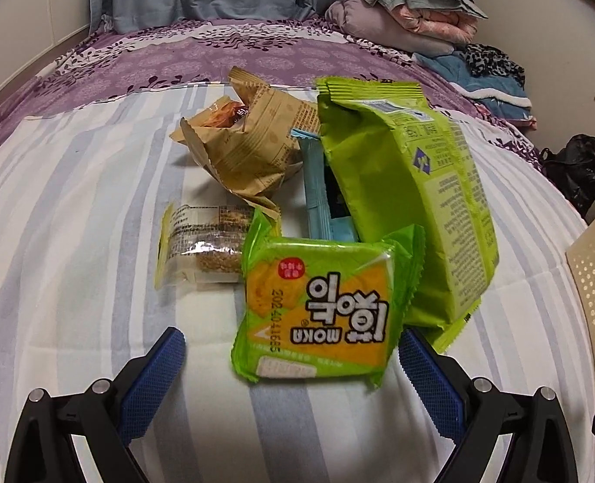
The depth of the large green snack bag at pixel (414, 196) is 0.097 metres.
The light blue packet at pixel (322, 196) appears at a camera distance of 0.133 metres.
Measured from the camera, pixel (497, 138) is 0.629 metres away.
The estimated depth of pixel (219, 192) from the camera is 0.183 metres.
Of pixel (417, 212) and pixel (389, 53), the one sitting further away is pixel (389, 53).
The distance between the lens and pixel (387, 310) is 0.102 metres.
From the viewpoint of this photo, pixel (420, 200) is 0.096 metres away.
